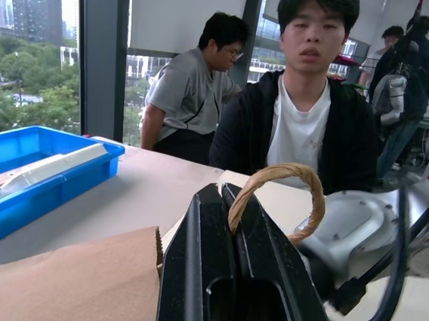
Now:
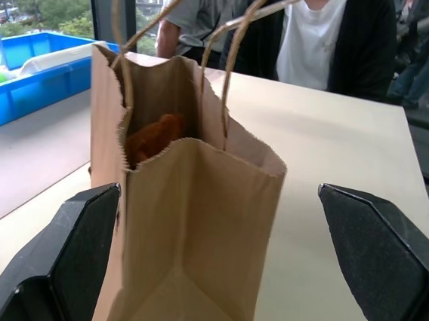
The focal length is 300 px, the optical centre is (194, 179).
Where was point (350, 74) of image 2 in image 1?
[338, 171]
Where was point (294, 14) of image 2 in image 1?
[283, 114]
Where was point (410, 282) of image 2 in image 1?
on the gripper
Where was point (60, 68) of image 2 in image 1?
[53, 180]
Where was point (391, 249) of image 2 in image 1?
on the gripper
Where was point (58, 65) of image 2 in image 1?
[51, 175]
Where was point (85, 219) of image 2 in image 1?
on the gripper
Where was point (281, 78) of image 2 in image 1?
hidden
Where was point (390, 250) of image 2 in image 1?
on the gripper
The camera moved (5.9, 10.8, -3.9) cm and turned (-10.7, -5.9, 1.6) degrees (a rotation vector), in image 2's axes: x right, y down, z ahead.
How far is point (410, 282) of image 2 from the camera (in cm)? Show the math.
Same point in image 1: it moves with the camera, so can't triangulate
Estimated depth ≈ 6.3 cm
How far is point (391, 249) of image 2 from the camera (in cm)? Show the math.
Same point in image 1: it moves with the camera, so can't triangulate
Estimated depth ≈ 6.9 cm
